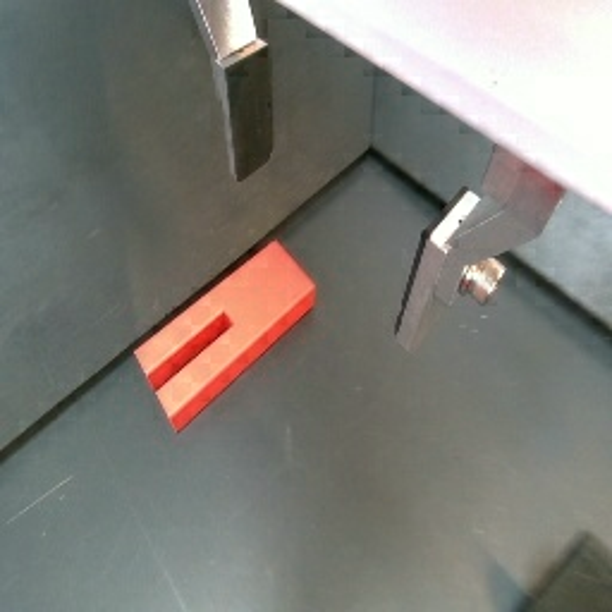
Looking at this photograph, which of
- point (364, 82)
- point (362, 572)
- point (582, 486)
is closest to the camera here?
point (362, 572)

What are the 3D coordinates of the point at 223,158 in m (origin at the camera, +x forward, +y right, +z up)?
(0.240, -0.048, 0.072)

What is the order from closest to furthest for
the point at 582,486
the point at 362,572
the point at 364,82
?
the point at 362,572 → the point at 582,486 → the point at 364,82

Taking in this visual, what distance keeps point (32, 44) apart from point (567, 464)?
32.0 cm

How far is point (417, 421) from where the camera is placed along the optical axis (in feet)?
0.679

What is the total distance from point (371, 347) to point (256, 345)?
7.0 centimetres

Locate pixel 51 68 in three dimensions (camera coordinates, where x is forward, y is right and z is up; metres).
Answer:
(0.189, -0.126, 0.092)

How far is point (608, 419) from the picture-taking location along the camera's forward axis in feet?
0.688

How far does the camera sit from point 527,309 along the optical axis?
0.802ft

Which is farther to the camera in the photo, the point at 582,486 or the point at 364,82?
the point at 364,82

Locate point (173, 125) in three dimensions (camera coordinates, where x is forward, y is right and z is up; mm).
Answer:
(222, -75, 82)

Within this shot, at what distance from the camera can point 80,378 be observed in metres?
0.203

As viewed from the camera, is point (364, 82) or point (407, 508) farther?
point (364, 82)

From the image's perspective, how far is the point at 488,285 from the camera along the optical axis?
0.112 m

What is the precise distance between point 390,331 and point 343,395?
47 mm

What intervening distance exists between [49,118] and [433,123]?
9.84 inches

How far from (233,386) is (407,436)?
0.099 meters

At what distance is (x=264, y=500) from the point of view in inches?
7.31

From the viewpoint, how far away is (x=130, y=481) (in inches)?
7.42

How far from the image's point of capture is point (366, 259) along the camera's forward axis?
0.262 metres

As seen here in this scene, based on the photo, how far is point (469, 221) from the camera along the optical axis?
10.3 cm

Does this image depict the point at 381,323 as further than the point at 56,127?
Yes

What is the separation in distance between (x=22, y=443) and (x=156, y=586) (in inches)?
3.75
